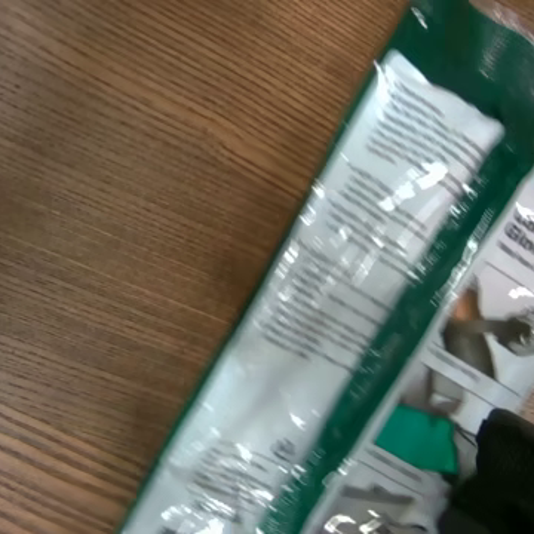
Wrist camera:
the pale green plastic packet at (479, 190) less than 68 millimetres from the end effector fingertips
(Y/N)
N
